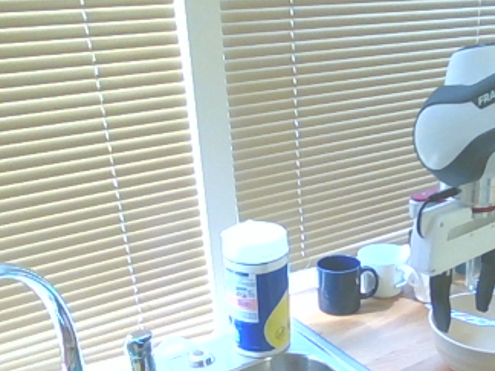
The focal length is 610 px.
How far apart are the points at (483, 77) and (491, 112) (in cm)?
15.0
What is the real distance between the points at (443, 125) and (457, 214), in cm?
16.9
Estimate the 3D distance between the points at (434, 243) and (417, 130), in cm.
15.4
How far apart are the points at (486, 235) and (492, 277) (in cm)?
7.7
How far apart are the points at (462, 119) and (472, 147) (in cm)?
2.7
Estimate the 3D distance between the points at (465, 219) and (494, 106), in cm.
22.3
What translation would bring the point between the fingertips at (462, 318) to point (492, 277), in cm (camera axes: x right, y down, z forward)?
4.0, -5.6, -0.4
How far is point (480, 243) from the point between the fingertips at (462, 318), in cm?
11.4
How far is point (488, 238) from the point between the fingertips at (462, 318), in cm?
11.8
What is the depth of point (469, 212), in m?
0.733
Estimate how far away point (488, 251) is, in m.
0.807
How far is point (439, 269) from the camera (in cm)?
74.4
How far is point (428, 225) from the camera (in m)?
0.701
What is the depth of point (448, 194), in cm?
71.9
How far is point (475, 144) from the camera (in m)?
0.555
